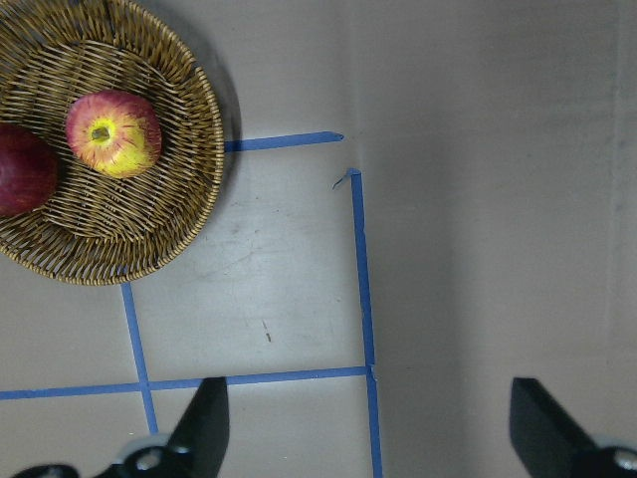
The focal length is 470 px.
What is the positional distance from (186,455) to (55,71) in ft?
1.406

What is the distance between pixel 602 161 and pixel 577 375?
219 millimetres

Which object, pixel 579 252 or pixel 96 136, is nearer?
pixel 96 136

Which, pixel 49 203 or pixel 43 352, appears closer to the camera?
pixel 49 203

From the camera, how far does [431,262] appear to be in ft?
1.486

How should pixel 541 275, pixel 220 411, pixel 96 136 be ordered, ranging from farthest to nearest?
pixel 541 275
pixel 96 136
pixel 220 411

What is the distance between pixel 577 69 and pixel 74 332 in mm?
546

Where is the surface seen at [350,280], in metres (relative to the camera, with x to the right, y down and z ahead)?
(0.023, 0.041, 0.460)

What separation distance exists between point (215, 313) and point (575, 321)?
1.188ft

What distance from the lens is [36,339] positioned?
483 mm

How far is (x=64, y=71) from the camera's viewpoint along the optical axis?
1.365ft

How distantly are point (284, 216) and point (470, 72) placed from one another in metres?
0.213

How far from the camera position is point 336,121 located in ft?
1.390

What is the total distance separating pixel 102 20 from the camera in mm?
394

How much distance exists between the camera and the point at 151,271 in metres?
0.418

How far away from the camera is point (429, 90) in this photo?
41.5cm

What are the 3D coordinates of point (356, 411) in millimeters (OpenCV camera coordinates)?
(31, 183, 492)

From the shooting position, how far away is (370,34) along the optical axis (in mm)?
405

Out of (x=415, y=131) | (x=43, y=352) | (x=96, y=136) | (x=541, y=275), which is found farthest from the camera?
(x=43, y=352)

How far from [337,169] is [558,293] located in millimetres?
249

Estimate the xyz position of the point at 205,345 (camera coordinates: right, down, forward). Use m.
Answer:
(-0.126, 0.109, 0.479)

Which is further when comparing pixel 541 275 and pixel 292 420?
pixel 292 420

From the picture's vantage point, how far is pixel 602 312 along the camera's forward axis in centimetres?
46.1
